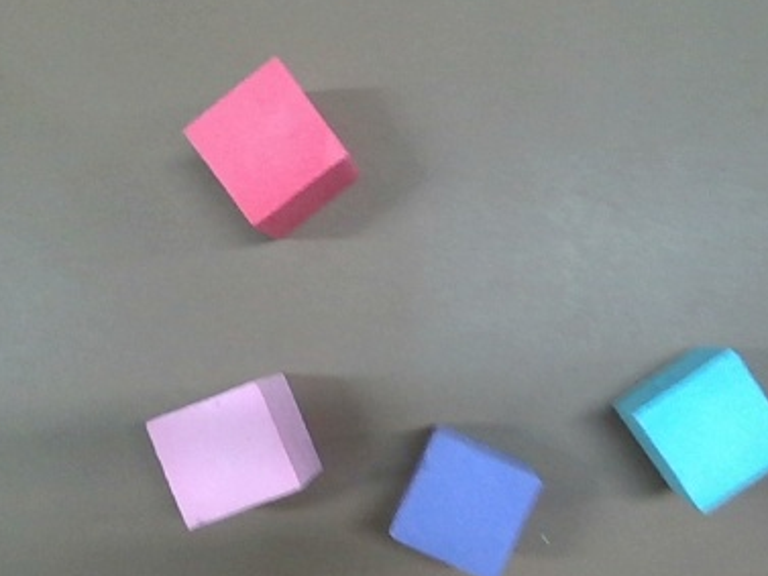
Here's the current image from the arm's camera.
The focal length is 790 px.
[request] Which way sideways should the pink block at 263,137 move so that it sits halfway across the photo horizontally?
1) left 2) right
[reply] 2) right
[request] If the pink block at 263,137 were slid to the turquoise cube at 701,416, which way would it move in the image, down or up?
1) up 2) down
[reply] 2) down
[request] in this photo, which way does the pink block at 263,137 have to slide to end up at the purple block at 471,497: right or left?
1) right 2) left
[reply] 1) right
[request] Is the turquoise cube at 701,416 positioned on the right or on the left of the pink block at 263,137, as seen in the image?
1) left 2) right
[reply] 2) right
